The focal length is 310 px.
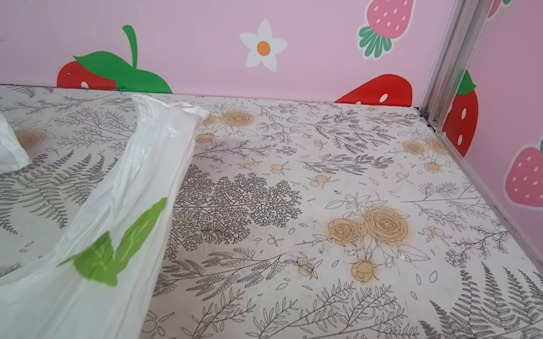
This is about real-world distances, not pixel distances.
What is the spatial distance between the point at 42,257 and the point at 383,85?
44.6 centimetres

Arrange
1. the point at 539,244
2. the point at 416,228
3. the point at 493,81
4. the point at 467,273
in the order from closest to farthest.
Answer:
1. the point at 467,273
2. the point at 416,228
3. the point at 539,244
4. the point at 493,81

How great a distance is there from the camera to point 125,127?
36.3 cm

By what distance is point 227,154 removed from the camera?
1.094ft

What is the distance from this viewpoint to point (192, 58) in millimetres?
445

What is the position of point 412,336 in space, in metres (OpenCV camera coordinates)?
(0.093, 0.102, 0.186)

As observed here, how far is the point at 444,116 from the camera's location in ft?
1.503

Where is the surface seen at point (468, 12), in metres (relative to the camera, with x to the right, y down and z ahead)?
(0.264, -0.196, 0.387)

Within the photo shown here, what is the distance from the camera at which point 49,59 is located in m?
0.447

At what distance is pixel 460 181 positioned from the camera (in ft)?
1.021

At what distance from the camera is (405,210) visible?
276 millimetres

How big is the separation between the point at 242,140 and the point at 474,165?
314 millimetres

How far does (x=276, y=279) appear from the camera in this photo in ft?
0.717

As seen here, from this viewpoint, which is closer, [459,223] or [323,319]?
[323,319]

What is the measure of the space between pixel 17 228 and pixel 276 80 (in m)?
0.332

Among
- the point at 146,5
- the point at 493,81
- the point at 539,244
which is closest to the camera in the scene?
the point at 539,244

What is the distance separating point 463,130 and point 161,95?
0.431 meters

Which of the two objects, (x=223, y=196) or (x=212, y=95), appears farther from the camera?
(x=212, y=95)

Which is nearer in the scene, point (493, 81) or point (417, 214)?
point (417, 214)

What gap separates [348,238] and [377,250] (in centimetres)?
2.6

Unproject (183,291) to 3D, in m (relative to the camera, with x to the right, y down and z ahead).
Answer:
(-0.057, 0.077, 0.211)

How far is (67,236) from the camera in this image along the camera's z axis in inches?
9.42

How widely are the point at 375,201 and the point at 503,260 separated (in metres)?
0.116
